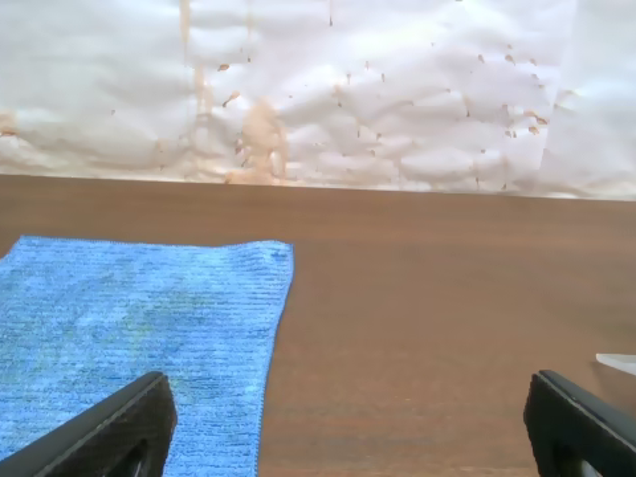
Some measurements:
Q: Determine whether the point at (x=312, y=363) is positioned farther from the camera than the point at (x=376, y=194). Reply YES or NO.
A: NO
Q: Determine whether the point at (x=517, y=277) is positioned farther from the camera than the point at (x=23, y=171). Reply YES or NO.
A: NO
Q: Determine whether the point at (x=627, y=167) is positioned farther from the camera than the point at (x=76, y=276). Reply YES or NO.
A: YES
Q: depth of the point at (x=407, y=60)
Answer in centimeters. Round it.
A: 54 cm
